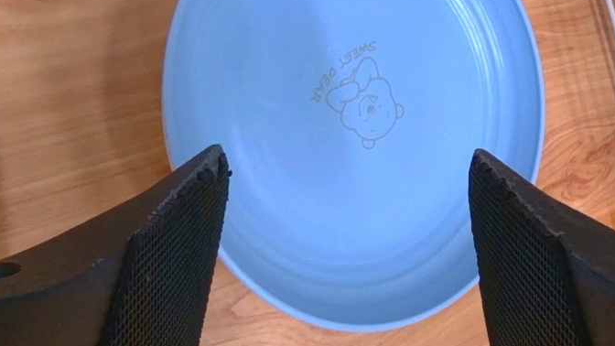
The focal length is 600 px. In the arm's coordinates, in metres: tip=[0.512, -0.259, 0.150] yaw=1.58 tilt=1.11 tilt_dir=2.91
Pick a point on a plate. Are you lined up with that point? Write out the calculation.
Plate: at (353, 96)
Going straight down, the gripper lands at: (217, 176)
Gap right in the image ~ 0.062 m
Gap up in the image ~ 0.039 m
Image right, in the arm's axes = (cos(yaw), sin(yaw)) = (cos(1.58), sin(1.58)) = (-0.009, 1.000)
Image up, in the arm's axes = (-sin(yaw), cos(yaw)) = (-1.000, -0.009)
Move = gap right * image right + gap up * image up = 0.062 * (-0.009, 1.000) + 0.039 * (-1.000, -0.009) = (-0.040, 0.062) m
New position = tip + move = (0.512, -0.259) + (-0.040, 0.062) = (0.472, -0.197) m
Distance to move = sqrt((-0.040)**2 + 0.062**2) = 0.074 m
Lined up (within 0.02 m)? 0.074 >= 0.02, so no
